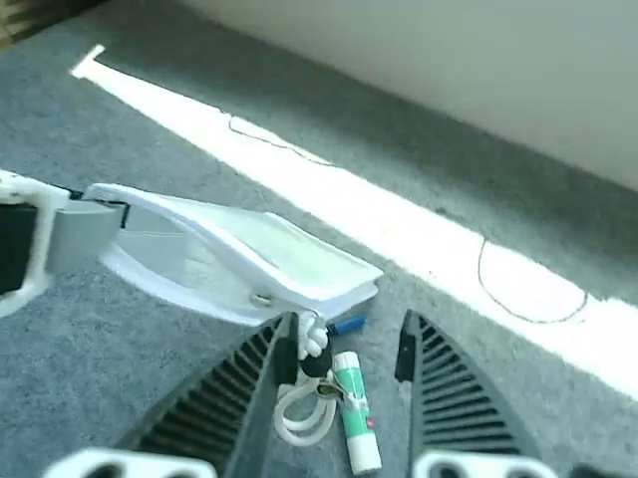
From this vantage point, how far off is the spot at (513, 304), in cm? Roughly is fine.
38
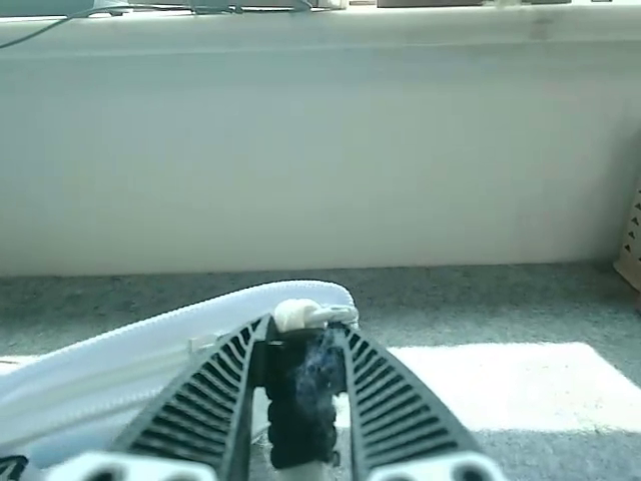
From this vantage point, how far off is the spot at (516, 209), in cm? Roughly is fine.
51
